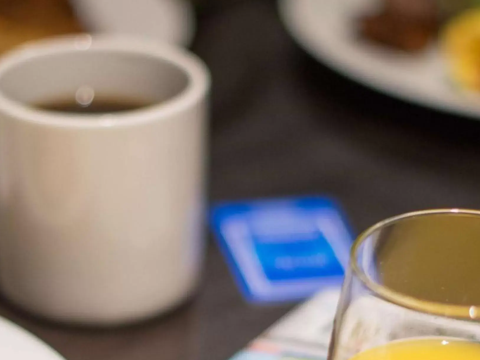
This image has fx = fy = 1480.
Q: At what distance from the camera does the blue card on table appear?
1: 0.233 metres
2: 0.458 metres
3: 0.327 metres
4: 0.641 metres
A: 4
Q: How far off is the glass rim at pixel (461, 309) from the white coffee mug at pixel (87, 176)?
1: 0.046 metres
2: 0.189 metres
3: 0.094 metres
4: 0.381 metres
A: 2
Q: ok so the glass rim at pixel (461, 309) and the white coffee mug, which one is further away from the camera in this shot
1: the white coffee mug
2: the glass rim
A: 1
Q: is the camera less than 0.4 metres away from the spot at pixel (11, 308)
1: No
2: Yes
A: 1
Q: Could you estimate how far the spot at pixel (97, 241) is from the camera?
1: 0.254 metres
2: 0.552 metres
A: 2
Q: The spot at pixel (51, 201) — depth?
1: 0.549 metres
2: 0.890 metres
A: 1
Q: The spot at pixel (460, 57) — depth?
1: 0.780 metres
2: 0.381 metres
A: 1
